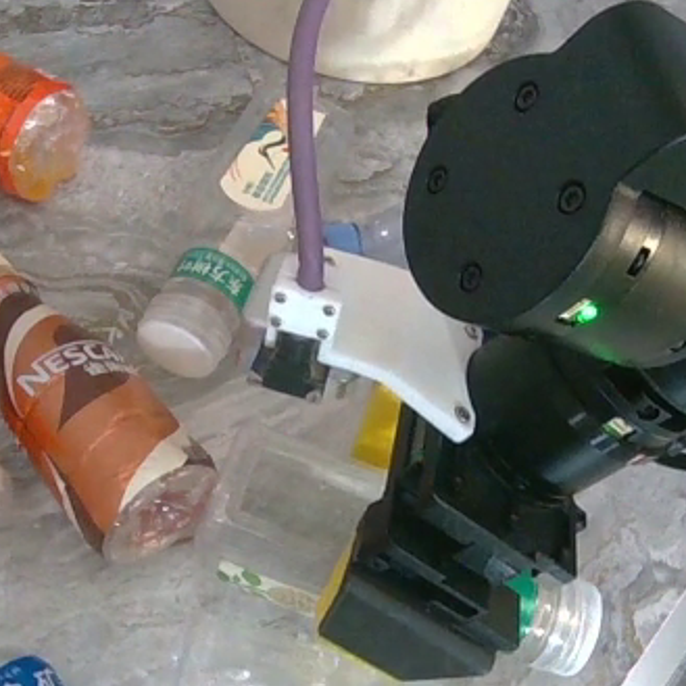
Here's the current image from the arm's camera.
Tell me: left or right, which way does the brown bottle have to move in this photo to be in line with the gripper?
Right.
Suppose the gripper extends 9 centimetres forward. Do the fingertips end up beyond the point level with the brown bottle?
No.
